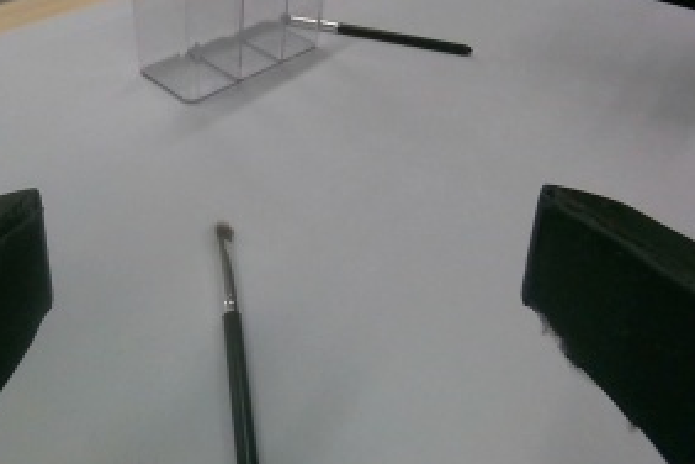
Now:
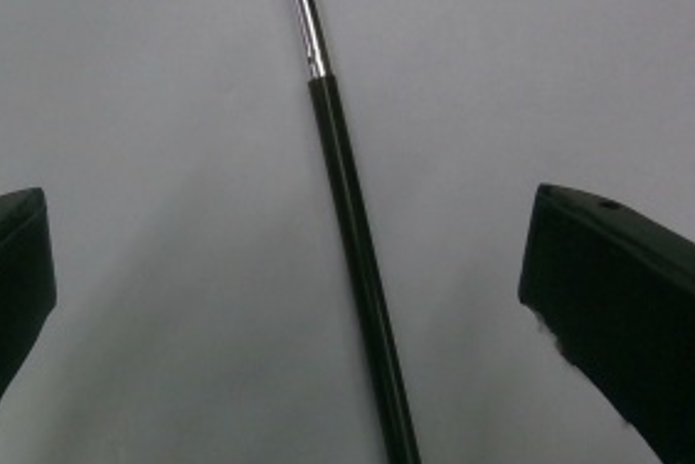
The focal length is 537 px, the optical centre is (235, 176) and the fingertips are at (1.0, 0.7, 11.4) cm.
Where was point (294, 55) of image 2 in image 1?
[216, 301]
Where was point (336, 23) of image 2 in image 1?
[247, 288]
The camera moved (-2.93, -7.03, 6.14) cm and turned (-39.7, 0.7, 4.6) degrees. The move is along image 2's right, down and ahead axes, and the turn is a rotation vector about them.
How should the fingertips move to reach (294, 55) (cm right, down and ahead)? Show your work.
Same point in image 1: (216, 301)
Lens distortion: small
Without the rotation = (216, 301) rotated by (39.7, -0.7, -4.6) degrees = (202, -91)
Parallax in y = -91 − 55 = -146 px
Pixels from centre = -91 − 176 = -267 px
Depth = (focal length × move down − pixels from centre × move ahead) / parallax = (537 × (-7.03) − (-267) × 6.14) / (-146) = (-3775.11 − (-1639.38)) / (-146) = -2135.73 / (-146) = 14.6 cm
Right of the camera = (x − centre x) × depth / focal length = (294 − 235) × 14.6 / 537 = 1.6 cm
Down from the camera = (y − centre y) × depth / focal length = (55 − 176) × 14.6 / 537 = -3.3 cm
Offset = (right, down, depth) − fingertips = (1.6, -3.3, 14.6) − (1.0, 0.7, 11.4) = (0.6, -4.0, 3.2) cm
Between the fingers? no
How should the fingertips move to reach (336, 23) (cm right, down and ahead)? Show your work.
Same point in image 1: (247, 288)
Lens distortion: small
Without the rotation = (247, 288) rotated by (39.7, -0.7, -4.6) degrees = (234, -109)
Parallax in y = -109 − 23 = -132 px
Pixels from centre = -109 − 176 = -285 px
Depth = (focal length × move down − pixels from centre × move ahead) / parallax = (537 × (-7.03) − (-285) × 6.14) / (-132) = (-3775.11 − (-1749.9)) / (-132) = -2025.21 / (-132) = 15.3 cm
Right of the camera = (x − centre x) × depth / focal length = (336 − 235) × 15.3 / 537 = 2.9 cm
Down from the camera = (y − centre y) × depth / focal length = (23 − 176) × 15.3 / 537 = -4.4 cm
Offset = (right, down, depth) − fingertips = (2.9, -4.4, 15.3) − (1.0, 0.7, 11.4) = (1.9, -5.1, 3.9) cm
Between the fingers? no
